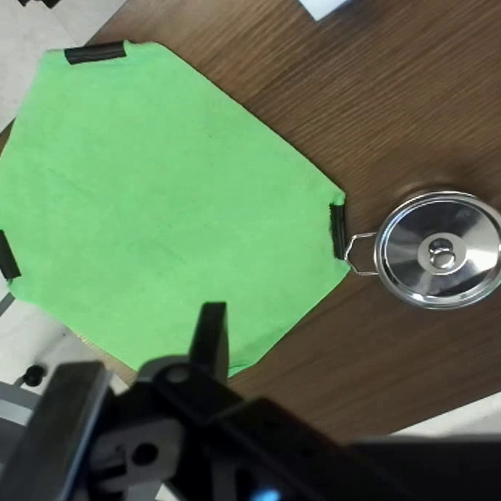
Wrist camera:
Q1. Which of the green towel @ (157,203) or the lid would a compact lightbox less easily hold for photographing? Format: JSON
A1. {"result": "the green towel"}

Q2. Which of the green towel @ (157,203) or the lid would need the larger backdrop to be photographed in full? Format: JSON
A2. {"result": "the green towel"}

Q3. Which way, left or right, is the correct direction to pan the camera to centre the lid? Format: JSON
A3. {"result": "right"}

Q4. Mirror this picture across its vertical midline: is the lid now left or right of centre? Format: JSON
A4. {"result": "left"}

